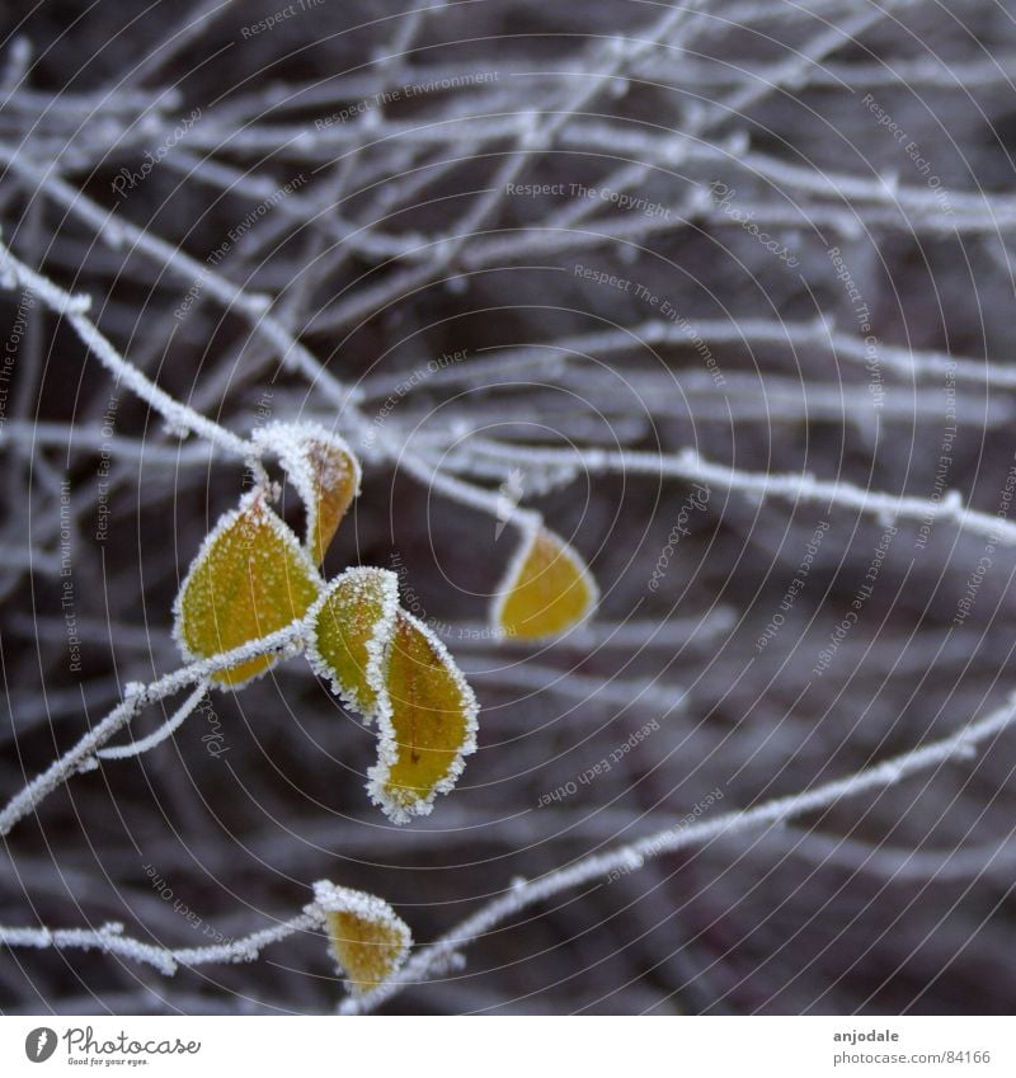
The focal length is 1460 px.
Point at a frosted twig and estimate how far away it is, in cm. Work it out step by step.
Pixel: (158, 733)
Edge pixels: (99, 758), (207, 690)
Size in pixels = √((207 − 99)² + (758 − 690)²) = 128 px
Physical size ≈ 1.7 cm
Distance from the camera = focal length × physical size / size in pixels = 1460 × 1.7 / 128 = 19.4 cm
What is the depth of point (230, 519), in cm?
19.1
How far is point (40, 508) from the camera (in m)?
0.194
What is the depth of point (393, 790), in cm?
19.5
